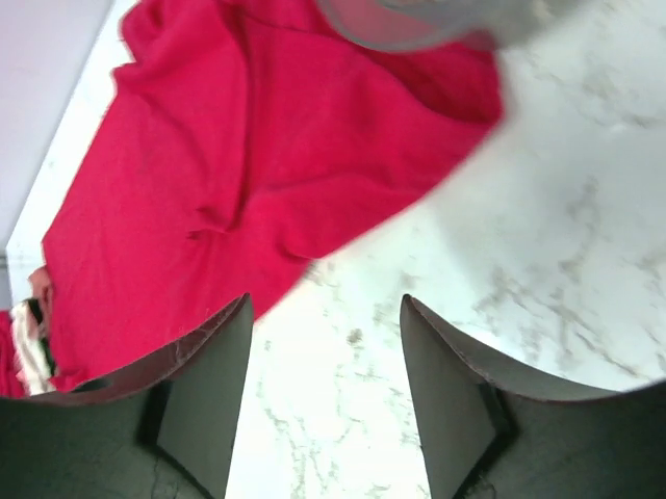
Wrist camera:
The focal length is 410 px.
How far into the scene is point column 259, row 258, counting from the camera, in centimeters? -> About 28.1 cm.
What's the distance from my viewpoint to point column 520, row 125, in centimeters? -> It's 18.3 cm away.
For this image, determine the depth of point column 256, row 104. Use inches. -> It's about 11.2 in away.
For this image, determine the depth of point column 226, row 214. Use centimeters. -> It's about 30.3 cm away.
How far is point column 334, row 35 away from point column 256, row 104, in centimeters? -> Approximately 7.4 cm.
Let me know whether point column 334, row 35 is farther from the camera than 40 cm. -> no
